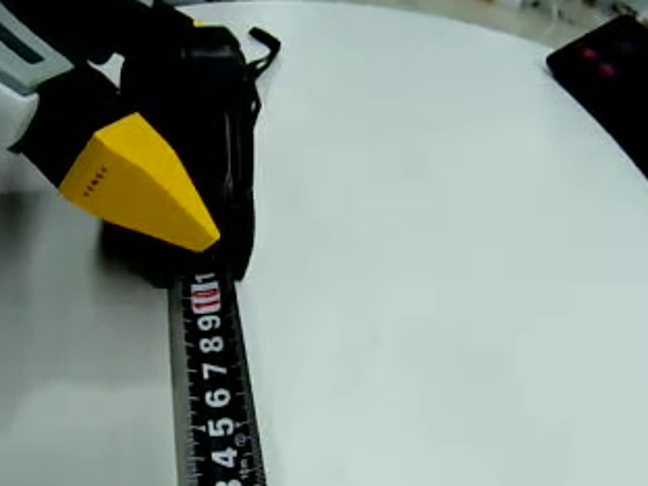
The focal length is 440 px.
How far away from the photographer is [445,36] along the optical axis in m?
0.414

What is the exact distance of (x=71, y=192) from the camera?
11.9cm

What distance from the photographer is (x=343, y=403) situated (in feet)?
0.489

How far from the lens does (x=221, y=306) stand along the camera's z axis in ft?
0.494

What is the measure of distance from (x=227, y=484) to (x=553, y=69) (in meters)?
0.496

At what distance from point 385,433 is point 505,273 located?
104 millimetres

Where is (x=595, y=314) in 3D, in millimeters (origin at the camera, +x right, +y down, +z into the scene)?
(143, 27, 197)

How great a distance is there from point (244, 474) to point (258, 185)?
14.9 centimetres

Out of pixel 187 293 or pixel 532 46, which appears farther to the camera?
pixel 532 46

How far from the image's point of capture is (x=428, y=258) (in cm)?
20.0

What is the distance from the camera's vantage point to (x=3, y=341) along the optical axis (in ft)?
0.480

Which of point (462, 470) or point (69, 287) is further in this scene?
point (69, 287)

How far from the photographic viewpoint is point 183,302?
0.497 ft

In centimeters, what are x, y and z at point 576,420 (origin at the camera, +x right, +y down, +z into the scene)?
(11.3, 6.7, 15.7)

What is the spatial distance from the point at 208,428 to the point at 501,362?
122 millimetres

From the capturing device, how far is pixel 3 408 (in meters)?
0.127

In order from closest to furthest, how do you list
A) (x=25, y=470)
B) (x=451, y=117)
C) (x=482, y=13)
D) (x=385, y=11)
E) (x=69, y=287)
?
(x=25, y=470) < (x=69, y=287) < (x=451, y=117) < (x=385, y=11) < (x=482, y=13)

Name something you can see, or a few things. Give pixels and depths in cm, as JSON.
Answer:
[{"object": "case", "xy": [196, 131], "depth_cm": 14.4}, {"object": "black blade", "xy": [223, 428], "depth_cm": 11.2}]
